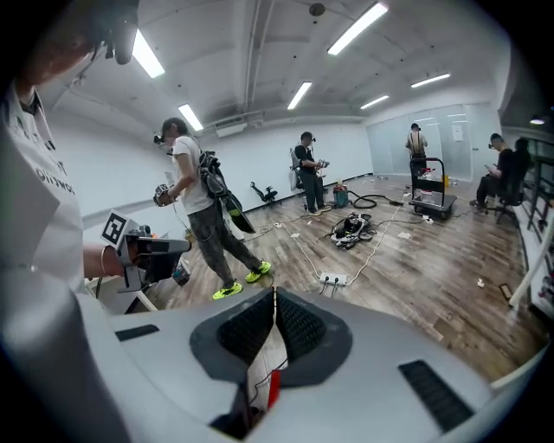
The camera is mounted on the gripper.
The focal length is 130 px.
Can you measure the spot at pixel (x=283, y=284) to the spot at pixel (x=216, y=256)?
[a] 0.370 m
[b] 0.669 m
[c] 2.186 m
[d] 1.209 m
b
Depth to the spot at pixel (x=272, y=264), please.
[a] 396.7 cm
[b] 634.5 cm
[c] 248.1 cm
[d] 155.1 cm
d
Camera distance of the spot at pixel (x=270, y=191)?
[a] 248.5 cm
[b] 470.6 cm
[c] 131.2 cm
b
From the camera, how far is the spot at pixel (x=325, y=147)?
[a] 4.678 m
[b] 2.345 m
a
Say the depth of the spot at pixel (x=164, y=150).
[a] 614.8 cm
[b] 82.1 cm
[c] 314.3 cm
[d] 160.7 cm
c
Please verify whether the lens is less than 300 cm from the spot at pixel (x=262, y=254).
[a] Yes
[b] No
a
